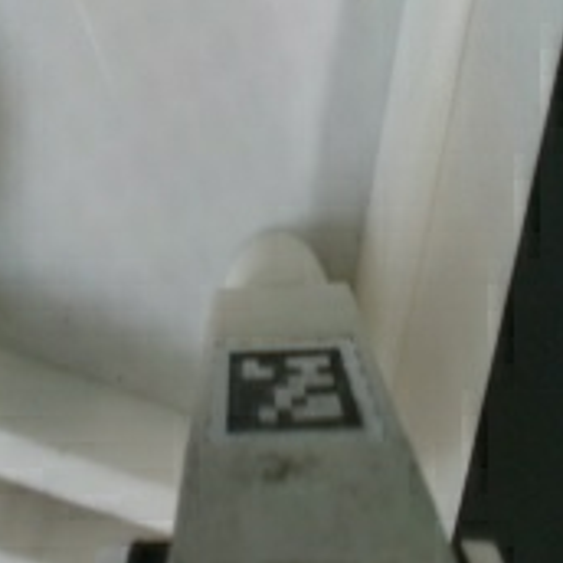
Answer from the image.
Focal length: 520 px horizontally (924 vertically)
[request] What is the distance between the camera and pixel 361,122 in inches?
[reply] ~5.3 inches
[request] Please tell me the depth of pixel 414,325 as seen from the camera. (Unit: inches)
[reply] ~4.6 inches
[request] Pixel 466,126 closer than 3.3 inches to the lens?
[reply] No
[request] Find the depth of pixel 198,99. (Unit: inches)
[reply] ~5.1 inches
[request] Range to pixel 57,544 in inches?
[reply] ~4.9 inches
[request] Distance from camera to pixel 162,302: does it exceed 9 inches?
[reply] No
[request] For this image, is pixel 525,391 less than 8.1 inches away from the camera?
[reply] Yes
